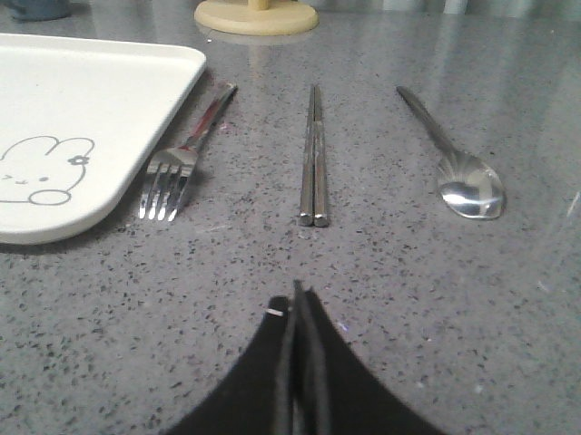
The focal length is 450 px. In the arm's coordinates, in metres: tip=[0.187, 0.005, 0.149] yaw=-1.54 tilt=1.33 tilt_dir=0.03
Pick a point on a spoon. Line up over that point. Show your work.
Spoon: at (470, 188)
Where the gripper would land: (298, 423)
Gap right in the picture ≈ 0.100 m
Gap up in the picture ≈ 0.140 m
Picture right, in the arm's axes = (cos(yaw), sin(yaw)) = (cos(-1.54), sin(-1.54)) = (0.031, -1.000)
Picture up, in the arm's axes = (-sin(yaw), cos(yaw)) = (1.000, 0.031)
Move = gap right * picture right + gap up * picture up = 0.100 * (0.031, -1.000) + 0.140 * (1.000, 0.031) = (0.143, -0.096) m
New position = tip + move = (0.187, 0.005) + (0.143, -0.096) = (0.330, -0.091) m
Distance to move = sqrt(0.143^2 + (-0.096)^2) = 0.172 m
Lined up before moving (within 0.02 m)? 0.172 >= 0.02, so no
